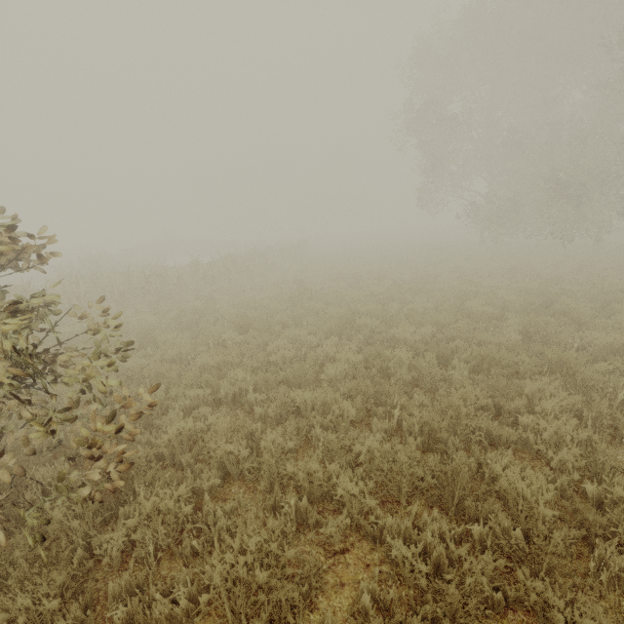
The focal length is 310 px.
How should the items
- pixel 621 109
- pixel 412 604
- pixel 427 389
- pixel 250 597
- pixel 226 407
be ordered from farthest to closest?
pixel 621 109, pixel 427 389, pixel 226 407, pixel 250 597, pixel 412 604

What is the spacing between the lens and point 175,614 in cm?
265

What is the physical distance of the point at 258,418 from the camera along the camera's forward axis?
5543 millimetres

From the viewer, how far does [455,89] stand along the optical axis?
21297 millimetres

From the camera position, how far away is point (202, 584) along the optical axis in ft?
9.57

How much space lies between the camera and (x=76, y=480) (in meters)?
3.92

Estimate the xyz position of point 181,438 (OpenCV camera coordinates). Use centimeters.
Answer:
(-198, 192, 475)

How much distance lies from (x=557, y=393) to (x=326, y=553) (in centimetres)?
436

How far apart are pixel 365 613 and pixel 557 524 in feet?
7.87

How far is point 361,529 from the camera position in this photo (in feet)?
11.4

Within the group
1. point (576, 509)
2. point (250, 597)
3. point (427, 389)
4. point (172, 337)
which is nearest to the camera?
point (250, 597)

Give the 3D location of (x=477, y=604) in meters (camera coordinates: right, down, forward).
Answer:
(1.43, 2.52, 2.70)

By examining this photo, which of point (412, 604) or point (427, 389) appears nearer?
point (412, 604)

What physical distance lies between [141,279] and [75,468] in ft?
41.9

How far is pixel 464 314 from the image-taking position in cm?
1010

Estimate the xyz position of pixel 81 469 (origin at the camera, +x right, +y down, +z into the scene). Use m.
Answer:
(-3.51, 2.40, 4.75)

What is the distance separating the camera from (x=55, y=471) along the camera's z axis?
4.18 meters

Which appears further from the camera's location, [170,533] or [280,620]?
[170,533]

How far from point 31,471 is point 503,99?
32051 millimetres

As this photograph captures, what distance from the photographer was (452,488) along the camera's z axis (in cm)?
362

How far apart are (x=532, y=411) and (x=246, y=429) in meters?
4.68

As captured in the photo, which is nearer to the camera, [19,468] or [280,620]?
[280,620]
